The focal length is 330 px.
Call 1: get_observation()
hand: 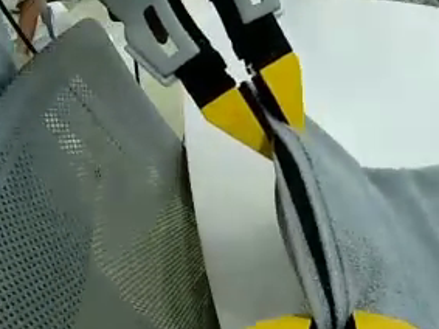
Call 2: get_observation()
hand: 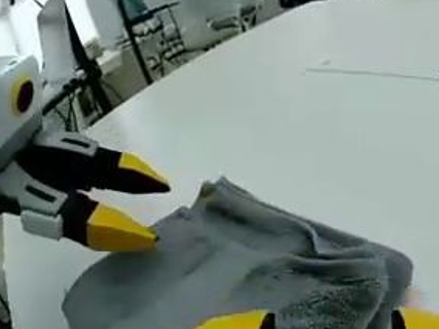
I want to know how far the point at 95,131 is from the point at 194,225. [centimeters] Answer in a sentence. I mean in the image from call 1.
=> The distance is about 12.5cm.
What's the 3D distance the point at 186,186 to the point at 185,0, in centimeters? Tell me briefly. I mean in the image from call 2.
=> approx 508.0cm
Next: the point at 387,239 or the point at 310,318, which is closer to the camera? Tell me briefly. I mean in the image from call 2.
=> the point at 310,318
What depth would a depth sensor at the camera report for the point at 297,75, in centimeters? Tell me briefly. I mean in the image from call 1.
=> 15.7cm or so.
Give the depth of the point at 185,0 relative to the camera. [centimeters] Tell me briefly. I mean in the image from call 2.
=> 472.7cm.
